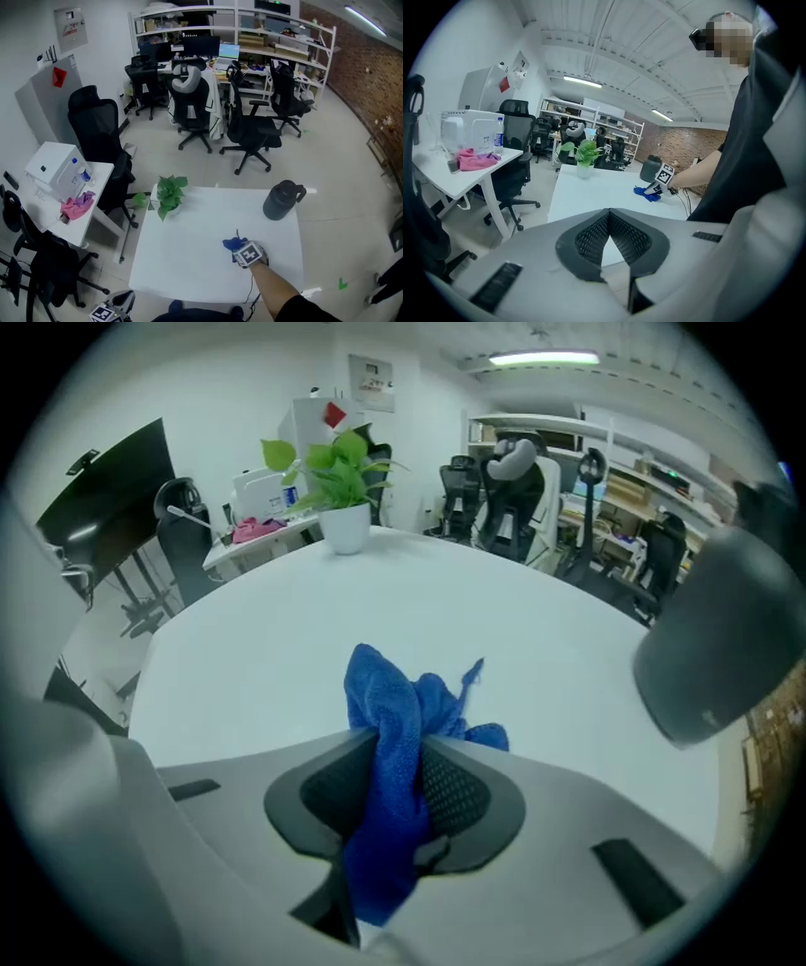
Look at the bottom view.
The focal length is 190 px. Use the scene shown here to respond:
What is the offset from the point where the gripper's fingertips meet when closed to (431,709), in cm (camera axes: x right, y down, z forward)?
(2.5, -1.2, 0.2)

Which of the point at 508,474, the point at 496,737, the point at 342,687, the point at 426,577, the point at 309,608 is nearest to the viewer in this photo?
the point at 496,737

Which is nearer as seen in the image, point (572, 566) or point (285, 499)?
point (285, 499)

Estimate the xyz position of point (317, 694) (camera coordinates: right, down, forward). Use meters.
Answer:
(-0.065, 0.043, 0.139)

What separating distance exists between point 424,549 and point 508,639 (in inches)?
9.50

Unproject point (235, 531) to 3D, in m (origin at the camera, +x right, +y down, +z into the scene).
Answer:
(-0.677, -0.447, 0.571)

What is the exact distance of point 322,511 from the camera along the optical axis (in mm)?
277

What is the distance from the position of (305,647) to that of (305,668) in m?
0.027

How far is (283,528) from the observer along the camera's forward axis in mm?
623

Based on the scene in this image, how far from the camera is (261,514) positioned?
0.617m

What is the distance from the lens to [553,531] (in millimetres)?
760

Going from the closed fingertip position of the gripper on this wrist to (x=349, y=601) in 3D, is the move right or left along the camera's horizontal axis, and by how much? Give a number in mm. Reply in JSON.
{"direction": "left", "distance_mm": 56}

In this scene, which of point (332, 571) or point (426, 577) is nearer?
point (426, 577)

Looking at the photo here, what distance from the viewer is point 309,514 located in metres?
0.724

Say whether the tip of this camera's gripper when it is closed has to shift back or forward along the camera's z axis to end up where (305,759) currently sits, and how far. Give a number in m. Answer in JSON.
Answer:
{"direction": "back", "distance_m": 0.040}

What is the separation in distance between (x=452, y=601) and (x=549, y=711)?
0.473ft

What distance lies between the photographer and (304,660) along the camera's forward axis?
0.163 meters

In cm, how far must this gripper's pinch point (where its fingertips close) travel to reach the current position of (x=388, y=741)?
1.8

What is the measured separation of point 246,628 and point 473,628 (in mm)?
270

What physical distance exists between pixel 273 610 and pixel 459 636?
23.5cm

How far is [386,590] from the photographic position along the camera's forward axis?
0.235m

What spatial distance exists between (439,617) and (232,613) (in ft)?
0.992

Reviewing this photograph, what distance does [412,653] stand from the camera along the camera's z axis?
0.162m

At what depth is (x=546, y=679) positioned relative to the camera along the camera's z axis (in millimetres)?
132

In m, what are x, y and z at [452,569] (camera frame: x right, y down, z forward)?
(0.076, -0.106, 0.268)

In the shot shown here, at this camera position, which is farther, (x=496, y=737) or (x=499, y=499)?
(x=499, y=499)

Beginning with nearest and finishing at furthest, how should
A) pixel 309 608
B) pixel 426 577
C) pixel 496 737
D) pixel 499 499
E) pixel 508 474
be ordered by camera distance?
pixel 496 737, pixel 309 608, pixel 426 577, pixel 508 474, pixel 499 499
